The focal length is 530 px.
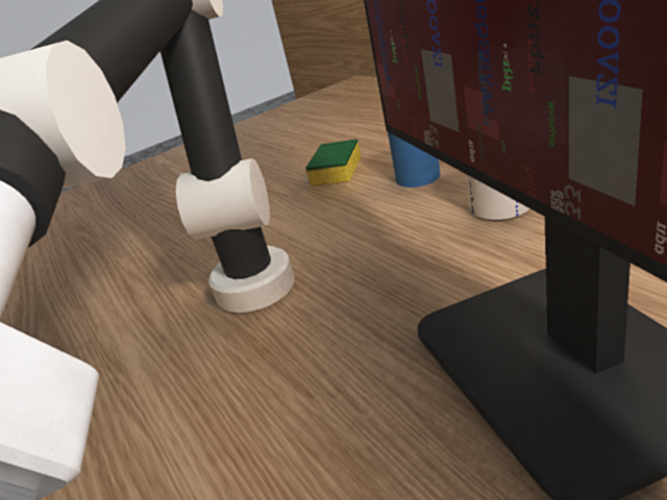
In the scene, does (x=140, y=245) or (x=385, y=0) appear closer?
(x=385, y=0)

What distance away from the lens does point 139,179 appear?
112.5 centimetres

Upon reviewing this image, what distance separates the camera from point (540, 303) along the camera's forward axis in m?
0.49

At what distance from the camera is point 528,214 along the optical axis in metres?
0.65

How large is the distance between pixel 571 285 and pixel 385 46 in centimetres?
29.9

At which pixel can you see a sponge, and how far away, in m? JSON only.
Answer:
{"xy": [334, 163], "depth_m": 0.851}

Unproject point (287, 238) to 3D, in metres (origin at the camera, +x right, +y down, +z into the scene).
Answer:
(-0.065, -0.017, 0.736)

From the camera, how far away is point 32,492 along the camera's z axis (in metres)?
0.19

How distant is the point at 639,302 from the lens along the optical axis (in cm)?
48.1

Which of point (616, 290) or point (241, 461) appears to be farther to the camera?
point (241, 461)

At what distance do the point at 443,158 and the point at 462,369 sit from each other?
195mm

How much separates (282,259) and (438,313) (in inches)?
7.66

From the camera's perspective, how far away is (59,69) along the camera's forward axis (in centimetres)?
26.3

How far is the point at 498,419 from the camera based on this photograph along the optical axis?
392mm

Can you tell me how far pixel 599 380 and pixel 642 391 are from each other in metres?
0.03

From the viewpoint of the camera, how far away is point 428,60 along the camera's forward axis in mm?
465

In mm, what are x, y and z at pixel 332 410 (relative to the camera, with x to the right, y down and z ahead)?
(-1, 135, 444)

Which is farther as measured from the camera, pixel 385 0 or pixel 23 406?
pixel 385 0
